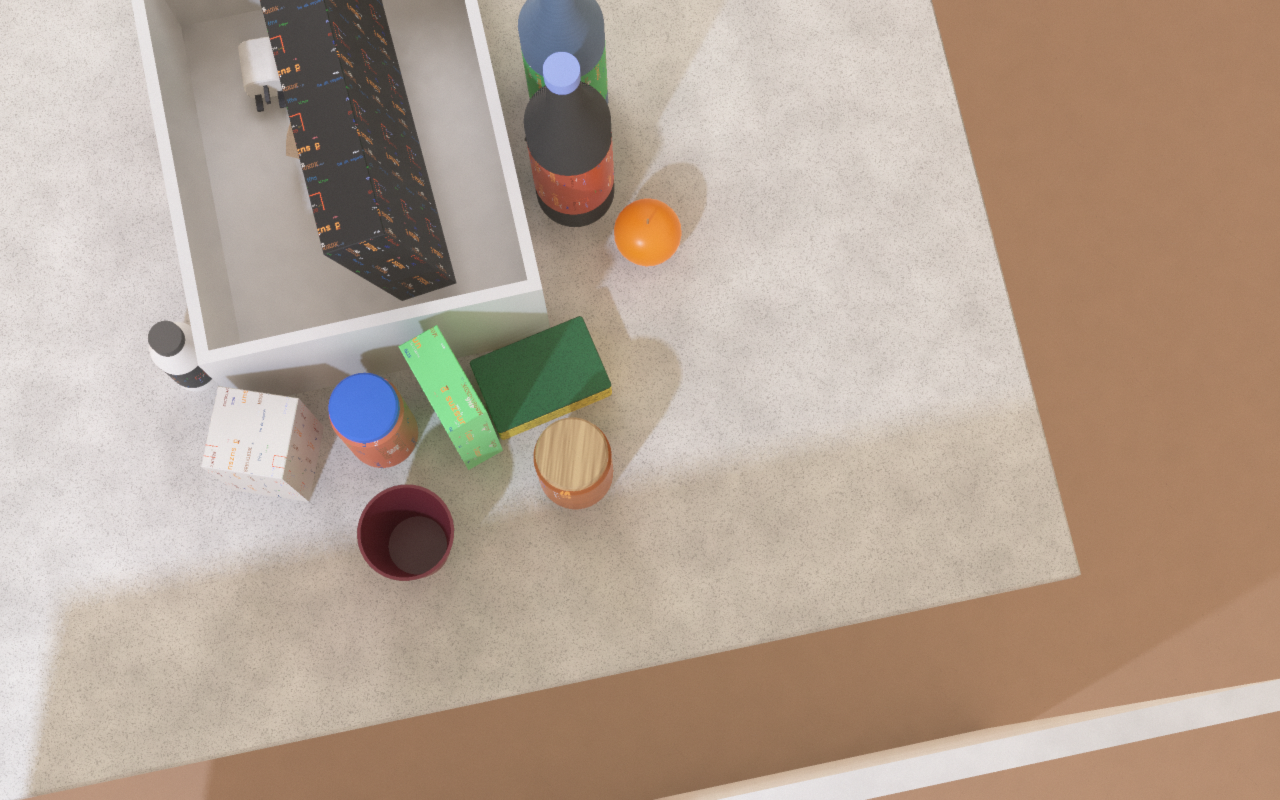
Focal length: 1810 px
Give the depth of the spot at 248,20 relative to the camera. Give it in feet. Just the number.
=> 5.9
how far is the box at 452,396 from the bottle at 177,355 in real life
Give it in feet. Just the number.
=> 0.9
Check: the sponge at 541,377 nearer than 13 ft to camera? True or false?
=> true
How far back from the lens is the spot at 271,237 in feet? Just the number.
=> 5.7
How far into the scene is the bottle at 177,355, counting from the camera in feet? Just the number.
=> 5.3
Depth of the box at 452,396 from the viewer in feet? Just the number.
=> 5.0
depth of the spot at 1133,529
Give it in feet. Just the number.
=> 7.8
